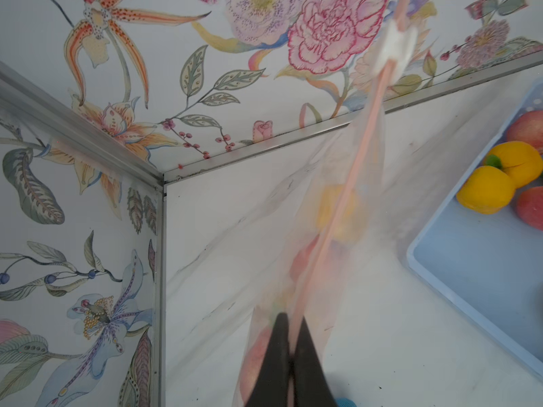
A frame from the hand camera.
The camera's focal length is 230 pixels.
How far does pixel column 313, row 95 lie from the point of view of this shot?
414 mm
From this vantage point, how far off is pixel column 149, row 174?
524 mm
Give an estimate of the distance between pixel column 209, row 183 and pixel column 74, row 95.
237 mm
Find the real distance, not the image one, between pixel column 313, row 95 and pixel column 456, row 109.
270 mm
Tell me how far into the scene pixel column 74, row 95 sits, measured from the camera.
361 mm
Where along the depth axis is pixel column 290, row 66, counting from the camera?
363 mm
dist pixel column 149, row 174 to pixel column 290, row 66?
368 mm
